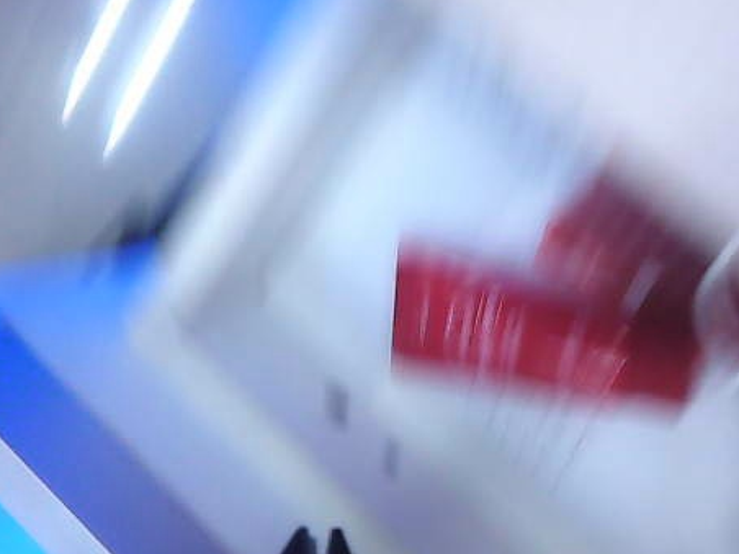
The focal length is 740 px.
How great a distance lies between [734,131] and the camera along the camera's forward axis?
0.386ft

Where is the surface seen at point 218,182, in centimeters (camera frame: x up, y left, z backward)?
(3.5, 5.6, -27.5)

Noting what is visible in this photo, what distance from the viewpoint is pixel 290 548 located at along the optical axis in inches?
3.65

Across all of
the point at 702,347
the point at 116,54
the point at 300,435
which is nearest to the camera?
the point at 702,347

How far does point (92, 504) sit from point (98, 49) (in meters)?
0.231

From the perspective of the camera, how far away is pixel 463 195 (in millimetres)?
306

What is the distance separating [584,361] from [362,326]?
0.336 feet

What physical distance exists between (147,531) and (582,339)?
0.551 ft

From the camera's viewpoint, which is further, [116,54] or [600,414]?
[116,54]

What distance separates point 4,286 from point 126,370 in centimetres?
5.7

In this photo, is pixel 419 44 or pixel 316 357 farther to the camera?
pixel 316 357

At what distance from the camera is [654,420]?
0.298m

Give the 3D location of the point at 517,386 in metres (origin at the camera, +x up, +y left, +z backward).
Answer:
(-0.044, -0.060, -0.300)

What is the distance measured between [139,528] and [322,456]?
3.50 inches

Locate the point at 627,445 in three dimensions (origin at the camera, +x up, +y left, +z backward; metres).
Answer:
(-0.069, -0.105, -0.304)

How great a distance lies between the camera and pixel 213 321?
0.323 metres

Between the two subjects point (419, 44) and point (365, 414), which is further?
point (365, 414)

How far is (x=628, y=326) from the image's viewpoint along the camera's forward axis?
279mm

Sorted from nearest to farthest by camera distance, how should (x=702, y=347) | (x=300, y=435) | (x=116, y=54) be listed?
(x=702, y=347), (x=300, y=435), (x=116, y=54)

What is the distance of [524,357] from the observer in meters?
0.294

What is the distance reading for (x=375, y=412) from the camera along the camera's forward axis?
1.123ft

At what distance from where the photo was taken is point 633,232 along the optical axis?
0.275 meters

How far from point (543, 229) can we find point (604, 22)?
18.1cm
